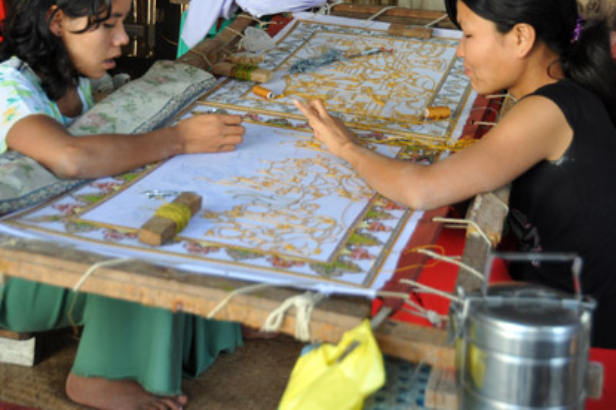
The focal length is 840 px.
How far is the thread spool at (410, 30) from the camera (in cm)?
372.9
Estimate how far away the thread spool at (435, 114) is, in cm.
279.5
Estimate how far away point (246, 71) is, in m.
3.072
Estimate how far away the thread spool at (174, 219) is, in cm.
177.1
